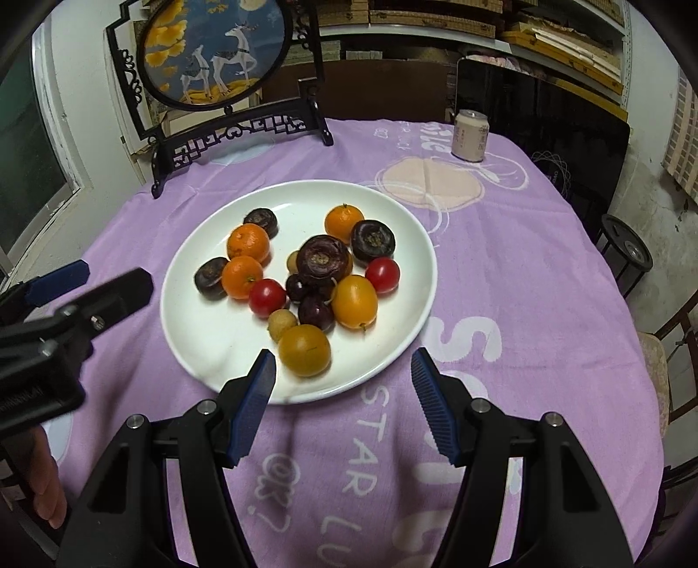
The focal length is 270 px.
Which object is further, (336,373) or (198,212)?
(198,212)

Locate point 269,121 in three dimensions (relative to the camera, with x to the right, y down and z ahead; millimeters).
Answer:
(-159, -343, 470)

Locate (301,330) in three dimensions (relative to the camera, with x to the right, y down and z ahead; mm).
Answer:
(-29, 30, 175)

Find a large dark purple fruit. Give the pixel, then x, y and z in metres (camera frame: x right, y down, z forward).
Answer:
(323, 259), at (-0.016, -0.019, 0.196)

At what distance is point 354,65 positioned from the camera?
84.1 centimetres

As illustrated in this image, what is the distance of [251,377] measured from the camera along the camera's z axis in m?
0.095

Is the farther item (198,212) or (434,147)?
(434,147)

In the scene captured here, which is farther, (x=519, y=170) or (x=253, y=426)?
(x=519, y=170)

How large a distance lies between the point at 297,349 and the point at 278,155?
424 mm

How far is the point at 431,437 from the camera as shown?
0.157 meters

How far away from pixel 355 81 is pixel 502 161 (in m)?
0.829

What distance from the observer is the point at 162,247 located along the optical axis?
0.987ft

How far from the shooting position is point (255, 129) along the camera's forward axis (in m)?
0.474

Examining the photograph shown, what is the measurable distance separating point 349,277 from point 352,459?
0.430 feet

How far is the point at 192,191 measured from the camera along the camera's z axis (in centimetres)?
39.2

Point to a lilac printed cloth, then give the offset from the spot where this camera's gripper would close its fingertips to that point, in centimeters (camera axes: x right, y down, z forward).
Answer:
[502,271], offset (15.9, -5.1, 11.2)

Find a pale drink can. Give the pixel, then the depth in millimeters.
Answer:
(469, 134), 377 millimeters

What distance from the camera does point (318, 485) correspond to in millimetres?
141

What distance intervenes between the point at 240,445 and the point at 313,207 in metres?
0.279

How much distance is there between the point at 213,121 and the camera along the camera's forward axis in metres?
0.424

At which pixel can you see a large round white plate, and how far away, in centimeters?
[205,350], 19.8 centimeters
